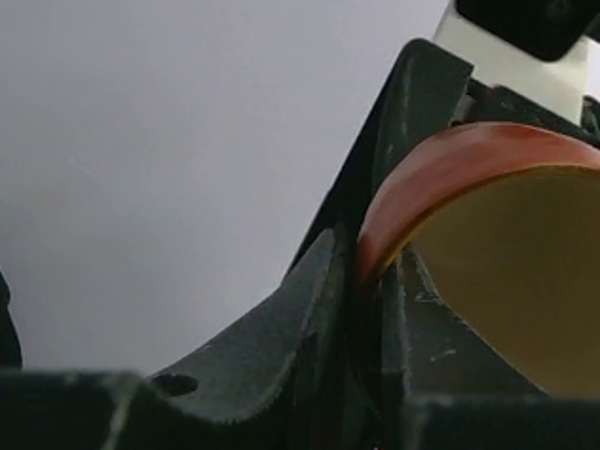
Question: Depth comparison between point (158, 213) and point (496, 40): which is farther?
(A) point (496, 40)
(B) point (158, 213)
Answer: B

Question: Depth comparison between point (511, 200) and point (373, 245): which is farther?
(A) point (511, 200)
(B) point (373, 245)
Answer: A

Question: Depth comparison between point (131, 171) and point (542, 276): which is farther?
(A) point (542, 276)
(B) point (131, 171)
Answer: B

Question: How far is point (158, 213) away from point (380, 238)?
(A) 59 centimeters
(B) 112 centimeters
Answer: A

